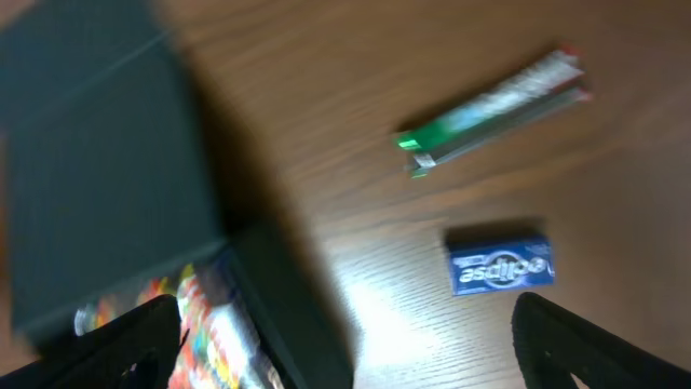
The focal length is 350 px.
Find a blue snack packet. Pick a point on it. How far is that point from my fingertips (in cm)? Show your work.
Where the fingertips would meet: at (341, 321), depth ≈ 9.5 cm
Blue snack packet: at (510, 265), depth ≈ 26.8 cm
Ahead = object depth − fingertip depth = 26.8 − 9.5 = 17.3 cm
Right of the fingertips ≈ 12.9 cm
Down from the fingertips ≈ 2.1 cm
Straight-line distance = √(ahead² + right² + down²) = √(17.3² + 12.9² + 2.1²) = 21.7 cm
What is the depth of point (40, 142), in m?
0.31
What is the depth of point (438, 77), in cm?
26.5
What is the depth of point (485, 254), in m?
0.27
